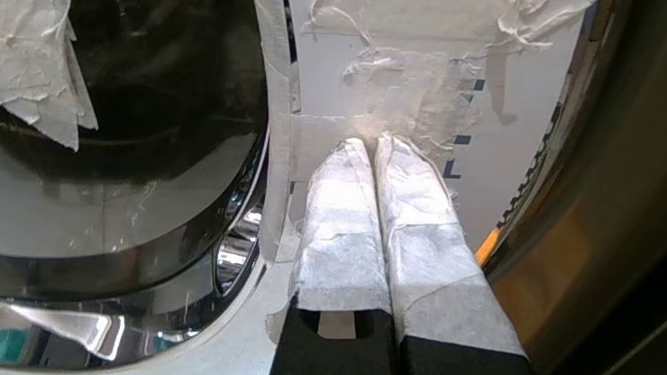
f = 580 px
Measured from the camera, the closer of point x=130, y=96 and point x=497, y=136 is point x=497, y=136.
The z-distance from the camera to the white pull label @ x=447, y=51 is 13.3 centimeters.
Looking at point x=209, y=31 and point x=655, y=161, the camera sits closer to point x=209, y=31.
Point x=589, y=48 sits 13.7 centimeters from the camera.
